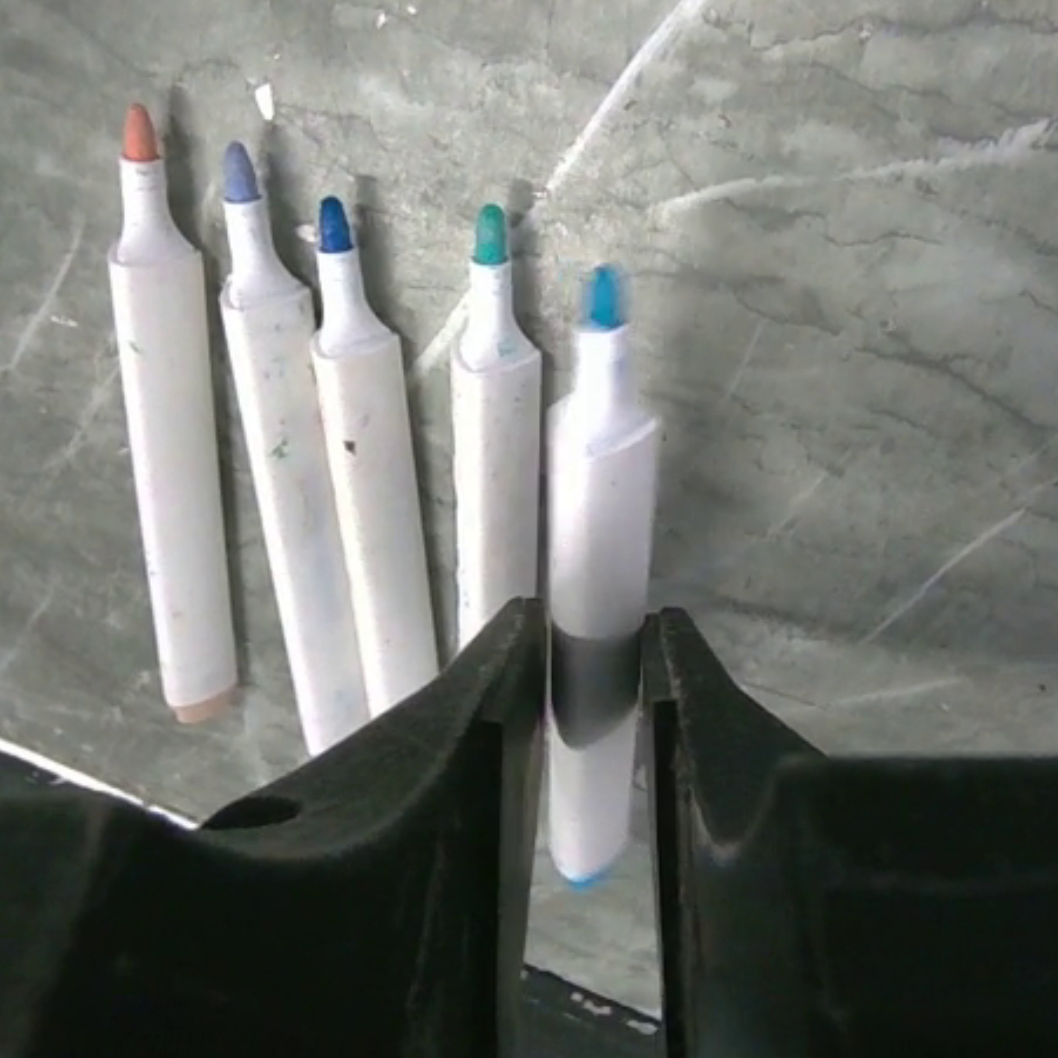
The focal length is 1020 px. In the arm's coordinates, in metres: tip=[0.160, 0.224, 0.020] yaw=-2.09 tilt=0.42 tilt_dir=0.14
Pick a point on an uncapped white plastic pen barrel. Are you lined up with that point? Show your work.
Uncapped white plastic pen barrel: pixel (599, 507)
Where the gripper would land: (598, 629)
Error right in the picture ≈ 0.002 m
Error up in the picture ≈ 0.024 m
Picture right, in the arm's axes = (cos(yaw), sin(yaw)) = (cos(-2.09), sin(-2.09)) = (-0.496, -0.868)
Picture up, in the arm's axes = (-sin(yaw), cos(yaw)) = (0.868, -0.496)
Move = error right × picture right + error up × picture up = 0.002 × (-0.496, -0.868) + 0.024 × (0.868, -0.496) = (0.020, -0.014) m
New position = tip + move = (0.160, 0.224) + (0.020, -0.014) = (0.180, 0.210) m
Length of the move = √(0.020² + (-0.014)²) = 0.024 m
Lined up (within 0.02 m)? 0.024 ≥ 0.02, so no
